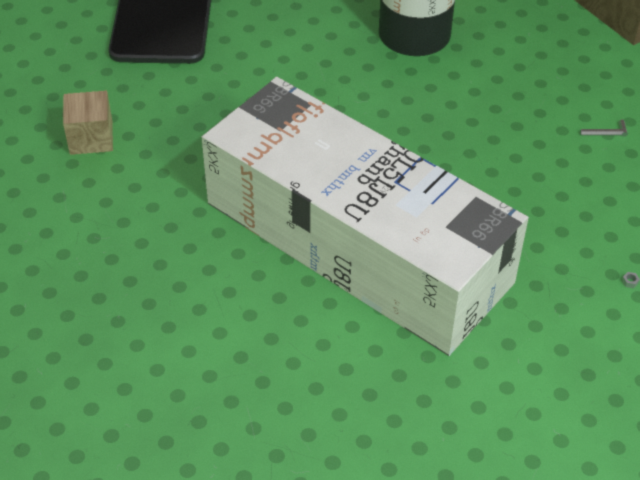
Is it more than 70 in from the camera to the box located at (364, 212)?
A: Yes
B: No
Answer: B
Estimate how far from the lens the spot at (239, 37) is.
A: 38.7 in
B: 133.6 in
C: 58.5 in
D: 88.4 in
Answer: A
checking depth order, the hex key located at (607, 131) or the spot at (414, 283) nearer the camera?
A: the spot at (414, 283)
B: the hex key located at (607, 131)
Answer: A
How far is the block located at (88, 122) from me, looking through this camera?
A: 34.3 in
B: 60.6 in
Answer: A
What's the distance to the spot at (145, 59) from the camera position?
A: 78.2 in
B: 37.7 in
Answer: B
Straight-line distance, the block located at (88, 122) to the box located at (364, 212)?
A: 9.2 in
B: 13.1 in
C: 18.6 in
D: 26.3 in
Answer: A
Can you tell me whether the spot at (105, 469) or the spot at (462, 164) is closer to the camera?
A: the spot at (462, 164)
B: the spot at (105, 469)
Answer: B
Give the depth of the spot at (503, 381) relative to the camera.
A: 30.1 in
B: 64.7 in
C: 44.1 in
Answer: A
